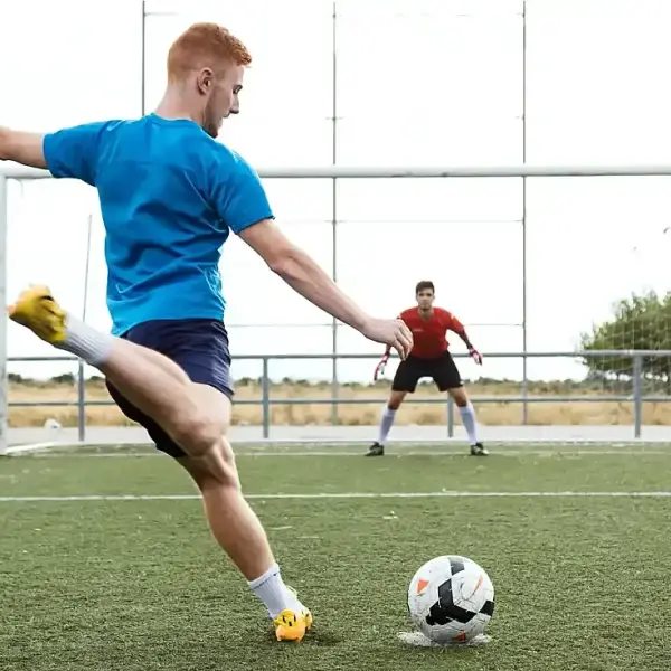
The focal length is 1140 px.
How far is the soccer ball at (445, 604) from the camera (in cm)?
307.4
